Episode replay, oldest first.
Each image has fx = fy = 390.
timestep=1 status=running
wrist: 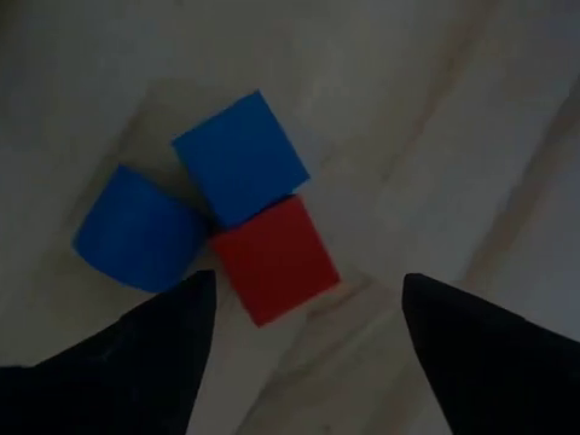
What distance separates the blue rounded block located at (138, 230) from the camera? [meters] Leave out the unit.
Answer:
0.12
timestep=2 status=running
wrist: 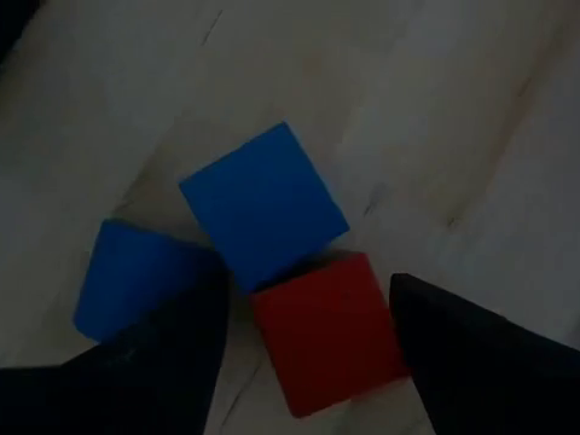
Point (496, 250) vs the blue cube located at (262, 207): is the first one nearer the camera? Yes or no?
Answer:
no
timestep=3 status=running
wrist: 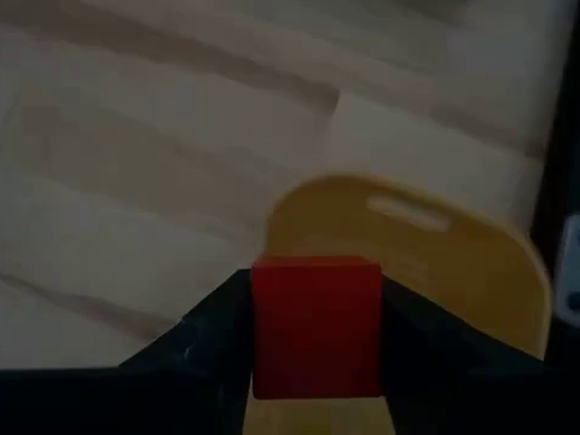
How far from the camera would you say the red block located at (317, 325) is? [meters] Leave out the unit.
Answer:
0.09
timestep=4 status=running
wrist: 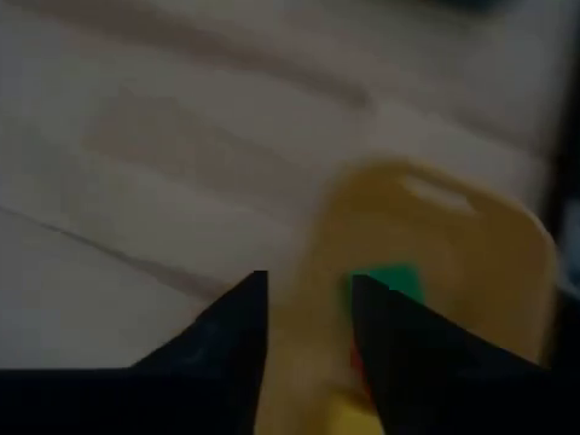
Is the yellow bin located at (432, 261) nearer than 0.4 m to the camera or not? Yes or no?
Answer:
yes
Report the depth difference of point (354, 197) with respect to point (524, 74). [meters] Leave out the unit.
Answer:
-0.06
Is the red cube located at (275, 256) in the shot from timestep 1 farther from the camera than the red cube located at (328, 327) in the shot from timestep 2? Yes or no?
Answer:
yes
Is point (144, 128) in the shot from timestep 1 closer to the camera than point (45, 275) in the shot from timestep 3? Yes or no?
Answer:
yes
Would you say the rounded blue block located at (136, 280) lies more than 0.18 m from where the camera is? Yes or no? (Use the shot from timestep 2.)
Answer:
no
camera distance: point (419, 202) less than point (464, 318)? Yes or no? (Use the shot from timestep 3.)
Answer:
yes
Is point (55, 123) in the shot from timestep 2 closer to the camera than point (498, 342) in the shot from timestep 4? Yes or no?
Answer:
yes
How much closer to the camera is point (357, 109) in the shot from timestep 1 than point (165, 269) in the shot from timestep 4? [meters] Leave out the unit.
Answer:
0.06
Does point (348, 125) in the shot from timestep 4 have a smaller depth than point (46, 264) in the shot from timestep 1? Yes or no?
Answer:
no
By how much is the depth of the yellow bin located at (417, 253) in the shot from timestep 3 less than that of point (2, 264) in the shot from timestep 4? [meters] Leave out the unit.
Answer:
0.03
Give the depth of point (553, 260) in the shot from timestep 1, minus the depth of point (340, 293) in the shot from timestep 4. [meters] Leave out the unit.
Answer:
-0.04
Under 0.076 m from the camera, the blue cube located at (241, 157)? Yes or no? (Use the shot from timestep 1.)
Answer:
no
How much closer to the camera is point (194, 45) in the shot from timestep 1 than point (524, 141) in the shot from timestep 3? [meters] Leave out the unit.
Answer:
0.07
